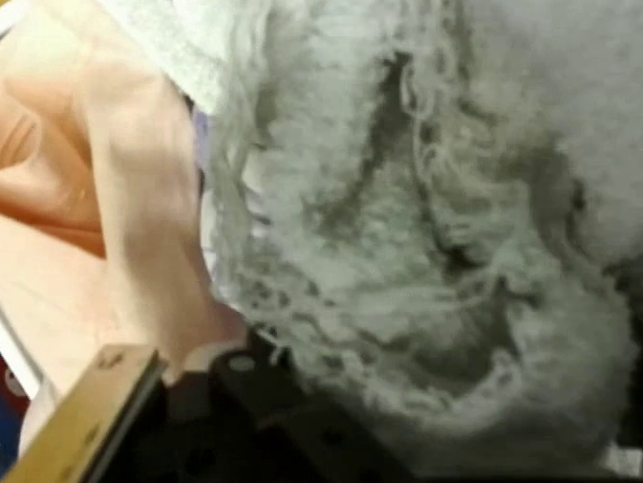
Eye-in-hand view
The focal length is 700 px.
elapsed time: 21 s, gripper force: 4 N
Operator: Depth estimate for the smooth peach fabric at 141,186, please. Use cm. Roughly is fine. Reply in plain English.
Robot: The range from the camera to the smooth peach fabric at 141,186 is 17 cm.
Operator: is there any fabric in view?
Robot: Yes, there is.
Operator: From the viewpoint of this shot, is pixel 275,229 under 7.6 cm away? True or false?
Robot: false
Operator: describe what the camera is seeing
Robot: A close-up of a fuzzy, pale grey-white cloth with frayed edges beside a smooth peach fabric, with dark gripper parts at the bottom.
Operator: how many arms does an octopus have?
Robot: An octopus has eight arms.
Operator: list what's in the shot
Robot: frayed greyish cloth, peach fabric, dark gripper parts
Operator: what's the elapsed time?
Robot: The elapsed time is 21 s.
Operator: From the camera, how far is pixel 14,122, in cm? Roughly is fine. Reply in plain English.
Robot: In camera coordinates, pixel 14,122 has a depth of 19 cm.
